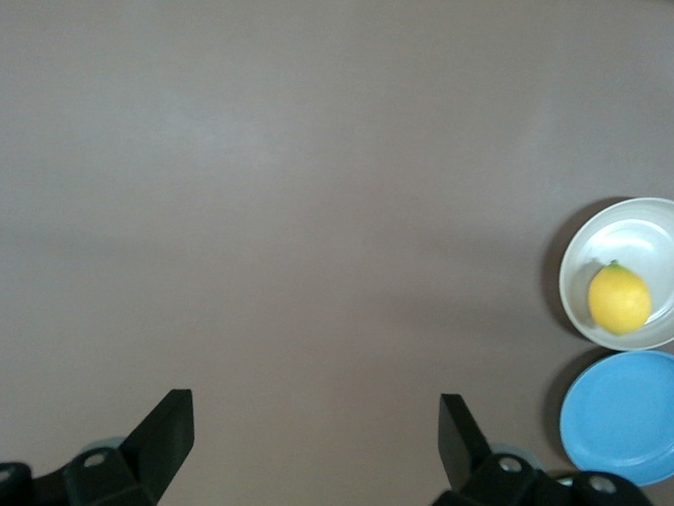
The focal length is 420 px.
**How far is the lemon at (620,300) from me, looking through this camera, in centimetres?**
48.7 centimetres

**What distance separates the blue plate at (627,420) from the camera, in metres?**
0.570 metres

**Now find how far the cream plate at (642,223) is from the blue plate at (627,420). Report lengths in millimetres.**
275 millimetres

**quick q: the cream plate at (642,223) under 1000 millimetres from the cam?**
yes

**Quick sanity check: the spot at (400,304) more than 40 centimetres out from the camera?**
yes

